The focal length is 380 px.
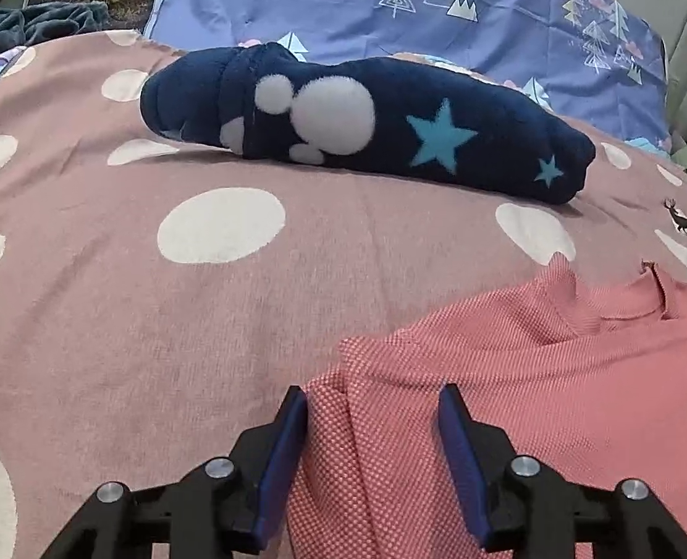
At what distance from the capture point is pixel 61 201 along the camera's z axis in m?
0.207

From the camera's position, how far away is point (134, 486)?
0.309ft

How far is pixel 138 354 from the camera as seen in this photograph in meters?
0.129

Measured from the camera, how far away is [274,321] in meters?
0.149

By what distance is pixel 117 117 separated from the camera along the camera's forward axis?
0.319 meters

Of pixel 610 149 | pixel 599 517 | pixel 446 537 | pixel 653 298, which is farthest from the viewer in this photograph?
pixel 610 149

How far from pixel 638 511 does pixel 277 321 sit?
13.7 centimetres

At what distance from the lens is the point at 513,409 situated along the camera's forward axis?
12.7 cm

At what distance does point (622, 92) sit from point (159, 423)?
1255mm

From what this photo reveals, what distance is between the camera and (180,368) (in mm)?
128

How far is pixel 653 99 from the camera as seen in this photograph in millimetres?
787

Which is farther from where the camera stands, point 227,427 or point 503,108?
point 503,108

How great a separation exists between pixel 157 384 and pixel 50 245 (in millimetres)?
125

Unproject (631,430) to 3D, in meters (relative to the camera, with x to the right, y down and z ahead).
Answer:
(0.129, 0.068, 0.124)

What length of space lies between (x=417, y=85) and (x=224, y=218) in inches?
6.68

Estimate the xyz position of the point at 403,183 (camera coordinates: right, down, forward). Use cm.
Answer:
(4.0, -6.5, 24.9)

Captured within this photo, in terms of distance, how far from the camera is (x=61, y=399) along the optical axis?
10.9 cm

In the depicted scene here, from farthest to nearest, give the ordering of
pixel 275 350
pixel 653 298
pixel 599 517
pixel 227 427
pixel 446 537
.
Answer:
pixel 653 298, pixel 275 350, pixel 227 427, pixel 446 537, pixel 599 517

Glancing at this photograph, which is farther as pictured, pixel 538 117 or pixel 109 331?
pixel 538 117

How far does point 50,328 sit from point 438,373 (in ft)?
0.548

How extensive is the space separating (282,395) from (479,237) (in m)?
0.147

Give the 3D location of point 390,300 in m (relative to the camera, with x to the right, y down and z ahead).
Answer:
(0.020, 0.009, 0.165)

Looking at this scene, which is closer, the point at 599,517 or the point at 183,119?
the point at 599,517
